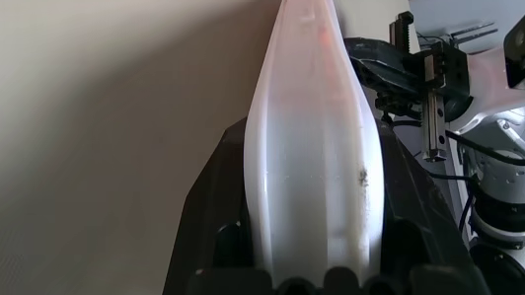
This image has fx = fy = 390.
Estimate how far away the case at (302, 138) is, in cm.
8.4
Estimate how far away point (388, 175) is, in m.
0.085
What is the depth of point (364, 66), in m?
0.285
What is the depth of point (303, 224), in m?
0.078
